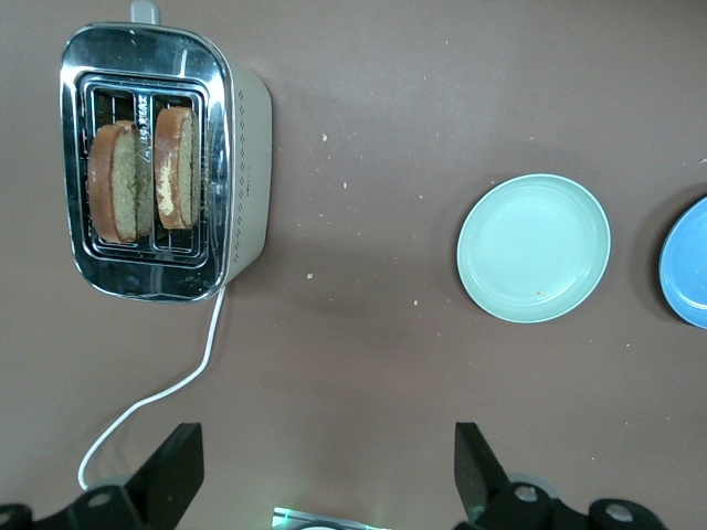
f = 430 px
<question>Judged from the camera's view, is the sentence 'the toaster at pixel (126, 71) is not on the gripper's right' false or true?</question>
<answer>true</answer>
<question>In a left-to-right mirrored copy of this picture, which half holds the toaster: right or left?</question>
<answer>right</answer>
